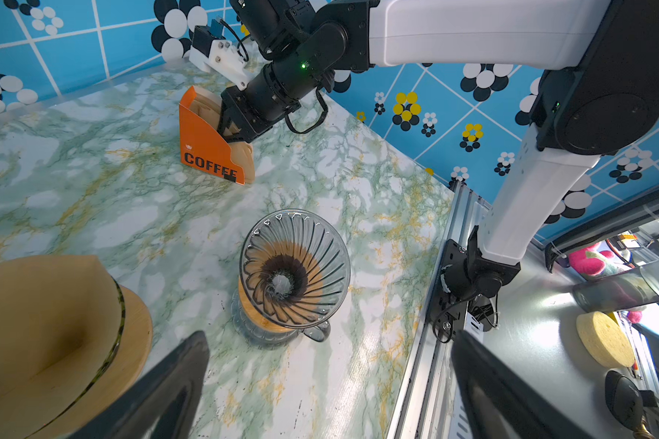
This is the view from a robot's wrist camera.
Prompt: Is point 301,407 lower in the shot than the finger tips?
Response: Yes.

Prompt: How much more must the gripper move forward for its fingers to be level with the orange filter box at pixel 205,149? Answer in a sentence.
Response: The approach-axis offset between the TCP and the orange filter box at pixel 205,149 is 34.1 cm.

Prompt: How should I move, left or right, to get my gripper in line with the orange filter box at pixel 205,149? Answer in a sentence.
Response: From the hand's current position, the orange filter box at pixel 205,149 is to the left.

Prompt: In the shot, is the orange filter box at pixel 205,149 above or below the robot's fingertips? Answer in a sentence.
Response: In the shot, the orange filter box at pixel 205,149 is above the robot's fingertips.

